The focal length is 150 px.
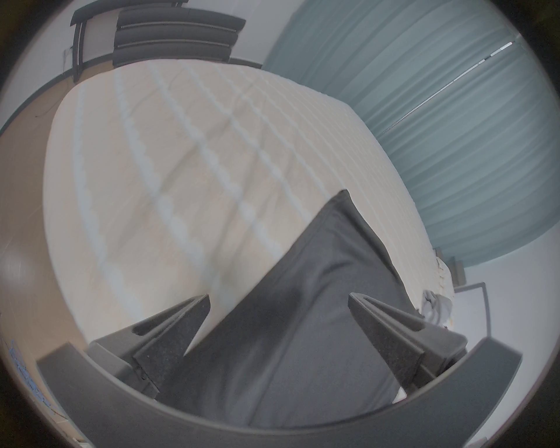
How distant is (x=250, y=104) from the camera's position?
25.4 centimetres

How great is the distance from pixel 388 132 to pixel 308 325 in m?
1.550

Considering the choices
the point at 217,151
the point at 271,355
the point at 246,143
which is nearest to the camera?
the point at 271,355

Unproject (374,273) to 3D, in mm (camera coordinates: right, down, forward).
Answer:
(189, 99, 262)

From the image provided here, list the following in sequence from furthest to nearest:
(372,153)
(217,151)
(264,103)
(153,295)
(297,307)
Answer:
(372,153) > (264,103) > (217,151) > (297,307) > (153,295)

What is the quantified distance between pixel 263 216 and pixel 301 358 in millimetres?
178

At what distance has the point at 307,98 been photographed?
45.4 centimetres

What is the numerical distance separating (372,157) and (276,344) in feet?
2.471

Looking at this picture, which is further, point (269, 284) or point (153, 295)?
point (269, 284)

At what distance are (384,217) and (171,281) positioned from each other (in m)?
0.504

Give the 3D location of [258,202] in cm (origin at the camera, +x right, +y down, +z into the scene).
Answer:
(-2.5, -2.7, 18.5)

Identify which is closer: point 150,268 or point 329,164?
point 150,268

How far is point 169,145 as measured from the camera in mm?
145

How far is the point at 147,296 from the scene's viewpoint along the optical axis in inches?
3.80

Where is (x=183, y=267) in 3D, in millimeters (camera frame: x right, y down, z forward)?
(-87, 40, 121)

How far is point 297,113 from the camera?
34.3cm

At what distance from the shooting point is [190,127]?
16.8 centimetres

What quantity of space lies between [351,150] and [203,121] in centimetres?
44.4

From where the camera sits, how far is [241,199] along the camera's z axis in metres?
0.174

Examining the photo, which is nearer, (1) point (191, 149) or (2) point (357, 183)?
(1) point (191, 149)

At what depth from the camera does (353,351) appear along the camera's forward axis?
178 mm

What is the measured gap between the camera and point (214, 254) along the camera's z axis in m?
0.139

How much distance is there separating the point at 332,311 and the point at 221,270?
155mm
